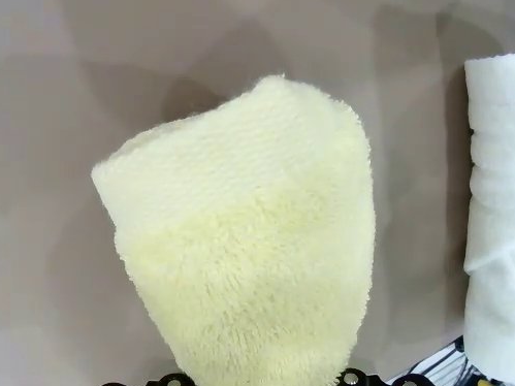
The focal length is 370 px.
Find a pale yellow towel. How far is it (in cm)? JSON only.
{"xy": [248, 279], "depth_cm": 9.3}
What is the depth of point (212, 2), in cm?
12.3
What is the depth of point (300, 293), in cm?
9.7
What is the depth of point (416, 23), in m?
0.151
